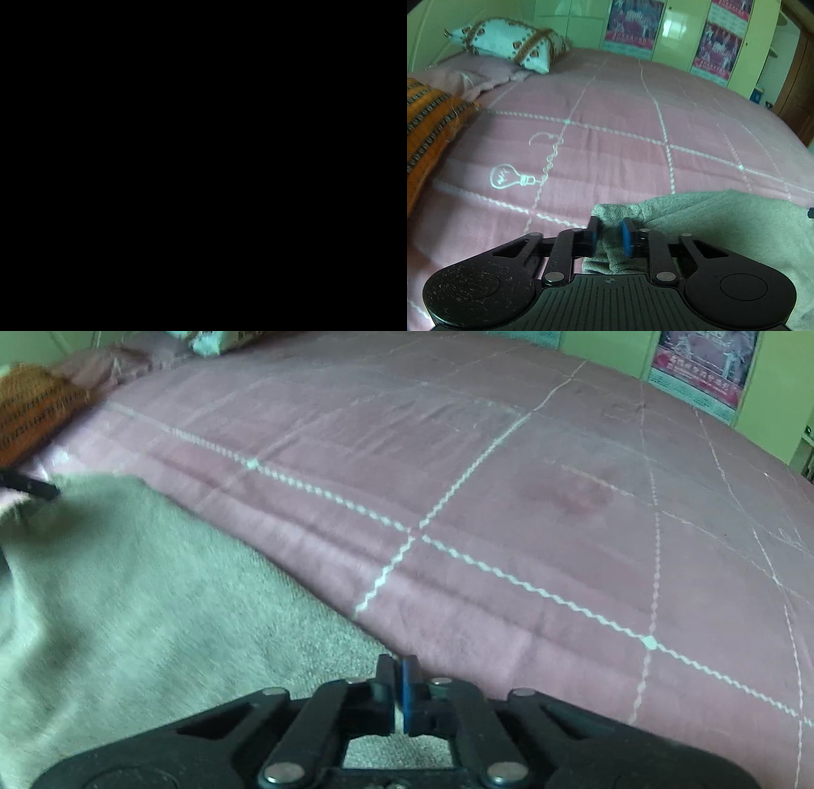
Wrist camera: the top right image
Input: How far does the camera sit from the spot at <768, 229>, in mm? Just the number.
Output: 178
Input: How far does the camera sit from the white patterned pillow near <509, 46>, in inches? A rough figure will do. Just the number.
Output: 15
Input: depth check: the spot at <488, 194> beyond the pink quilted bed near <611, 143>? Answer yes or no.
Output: No.
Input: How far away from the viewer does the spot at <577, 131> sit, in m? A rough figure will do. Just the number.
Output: 0.27
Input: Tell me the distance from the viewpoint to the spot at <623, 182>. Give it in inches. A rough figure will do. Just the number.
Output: 9
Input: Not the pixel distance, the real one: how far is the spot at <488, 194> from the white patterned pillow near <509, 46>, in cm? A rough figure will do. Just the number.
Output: 44
